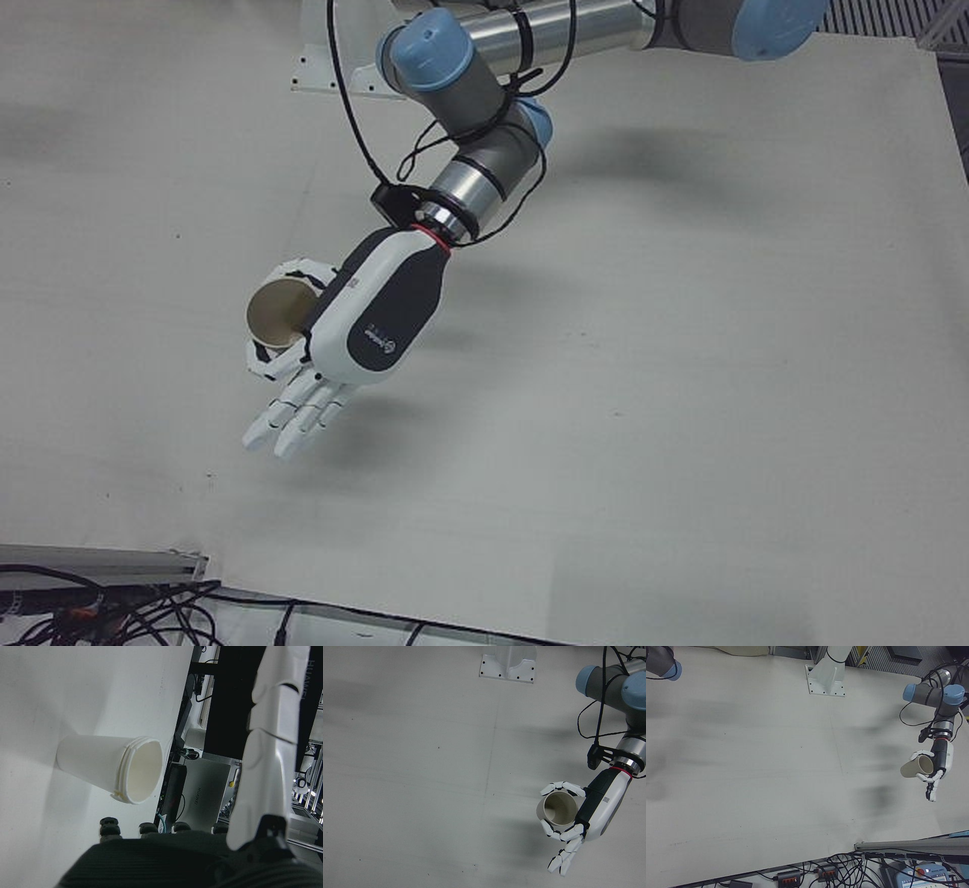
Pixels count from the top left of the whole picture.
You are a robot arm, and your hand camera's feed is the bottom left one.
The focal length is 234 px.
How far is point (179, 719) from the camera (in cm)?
80.3
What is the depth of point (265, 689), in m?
0.105
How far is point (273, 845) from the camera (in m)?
0.070
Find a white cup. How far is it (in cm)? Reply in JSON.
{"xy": [111, 767], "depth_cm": 24.0}
